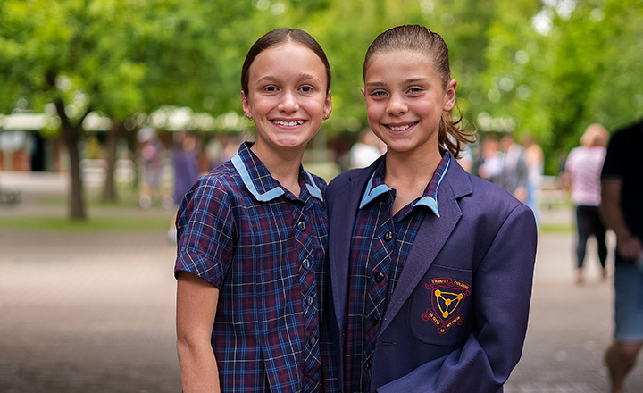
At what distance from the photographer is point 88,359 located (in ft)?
20.9

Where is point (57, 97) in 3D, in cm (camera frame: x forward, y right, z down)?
(1519, -537, -201)

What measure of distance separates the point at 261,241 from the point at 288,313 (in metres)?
0.22

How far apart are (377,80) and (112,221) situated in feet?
53.3

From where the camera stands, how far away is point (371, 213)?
7.25 feet

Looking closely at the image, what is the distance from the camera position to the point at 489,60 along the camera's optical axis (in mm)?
31375

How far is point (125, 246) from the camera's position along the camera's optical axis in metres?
13.4

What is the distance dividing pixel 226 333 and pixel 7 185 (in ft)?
109

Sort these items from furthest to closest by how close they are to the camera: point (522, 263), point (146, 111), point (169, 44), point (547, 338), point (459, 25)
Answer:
point (459, 25), point (146, 111), point (169, 44), point (547, 338), point (522, 263)

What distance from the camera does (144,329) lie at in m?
7.42

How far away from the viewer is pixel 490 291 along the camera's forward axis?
2.00 m

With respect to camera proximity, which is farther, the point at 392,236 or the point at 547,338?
the point at 547,338

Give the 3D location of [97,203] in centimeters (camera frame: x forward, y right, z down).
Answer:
(2305, -691, 21)

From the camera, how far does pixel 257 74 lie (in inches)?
85.3

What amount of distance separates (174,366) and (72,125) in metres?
12.4

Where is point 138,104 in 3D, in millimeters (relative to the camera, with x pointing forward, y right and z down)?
(17516, -4288, -2149)

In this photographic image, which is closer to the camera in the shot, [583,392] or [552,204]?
[583,392]

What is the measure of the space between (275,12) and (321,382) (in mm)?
18271

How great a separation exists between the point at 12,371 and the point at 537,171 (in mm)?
11973

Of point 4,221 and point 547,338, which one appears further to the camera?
point 4,221

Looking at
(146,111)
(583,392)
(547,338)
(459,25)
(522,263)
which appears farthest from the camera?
(459,25)

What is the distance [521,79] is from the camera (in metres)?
29.1

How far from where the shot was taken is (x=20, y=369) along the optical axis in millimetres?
6070
